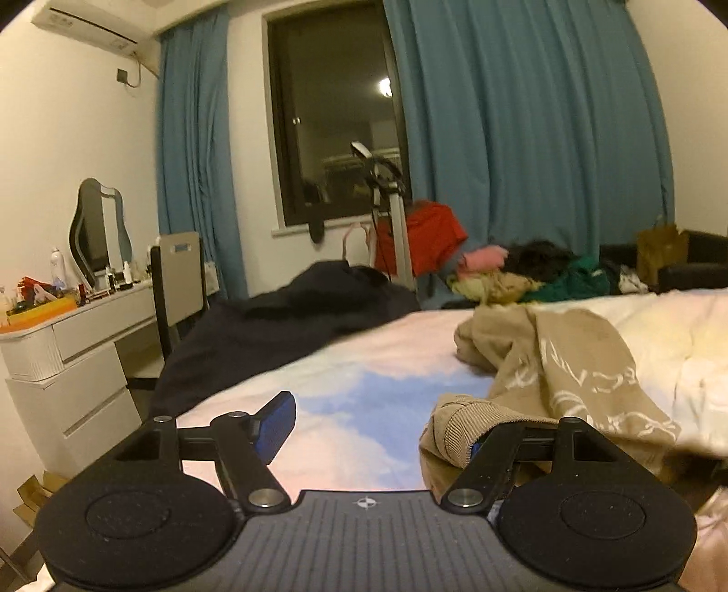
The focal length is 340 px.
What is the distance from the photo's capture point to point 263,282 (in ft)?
6.096

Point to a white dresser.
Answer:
[68,364]

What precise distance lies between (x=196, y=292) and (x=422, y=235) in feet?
3.244

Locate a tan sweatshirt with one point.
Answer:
(568, 364)

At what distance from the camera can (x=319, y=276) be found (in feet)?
1.908

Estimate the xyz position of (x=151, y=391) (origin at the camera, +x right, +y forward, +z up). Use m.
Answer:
(-0.872, 1.138, -0.291)

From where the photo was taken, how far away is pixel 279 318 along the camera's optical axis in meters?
0.569

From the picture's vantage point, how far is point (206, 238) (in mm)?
1719

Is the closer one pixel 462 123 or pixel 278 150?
pixel 462 123

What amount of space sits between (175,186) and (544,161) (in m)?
2.033

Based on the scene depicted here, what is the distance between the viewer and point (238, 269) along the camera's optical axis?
1801mm

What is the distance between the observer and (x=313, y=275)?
586 millimetres

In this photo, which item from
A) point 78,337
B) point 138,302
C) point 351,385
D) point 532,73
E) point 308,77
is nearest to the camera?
point 351,385

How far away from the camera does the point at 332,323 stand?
1.941 feet

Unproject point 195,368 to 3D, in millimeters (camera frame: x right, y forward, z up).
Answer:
(-282, 499, -80)

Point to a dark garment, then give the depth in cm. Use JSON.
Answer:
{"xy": [290, 319], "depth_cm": 57.4}

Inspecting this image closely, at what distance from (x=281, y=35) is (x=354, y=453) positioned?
2325 millimetres

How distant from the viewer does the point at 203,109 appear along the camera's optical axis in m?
1.503

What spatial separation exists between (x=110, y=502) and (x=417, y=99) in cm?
176.5

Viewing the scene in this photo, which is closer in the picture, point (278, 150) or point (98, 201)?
point (98, 201)
